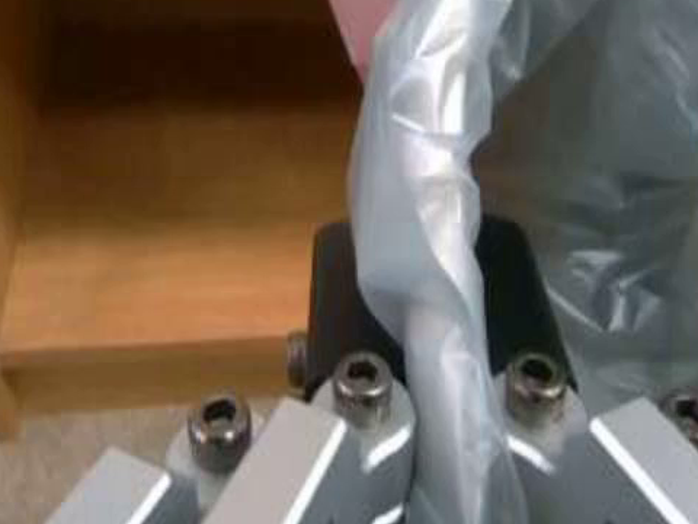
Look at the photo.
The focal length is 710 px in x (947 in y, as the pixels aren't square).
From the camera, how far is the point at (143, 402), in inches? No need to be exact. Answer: Around 20 inches.
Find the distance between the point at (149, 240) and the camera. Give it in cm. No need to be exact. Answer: Maybe 50 centimeters.
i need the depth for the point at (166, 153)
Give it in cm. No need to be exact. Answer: Depth: 56 centimeters.
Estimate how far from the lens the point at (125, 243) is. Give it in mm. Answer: 500 millimeters or so.
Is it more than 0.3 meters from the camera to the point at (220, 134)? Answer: Yes
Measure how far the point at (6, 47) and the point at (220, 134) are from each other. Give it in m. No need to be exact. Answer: I get 0.17 meters.
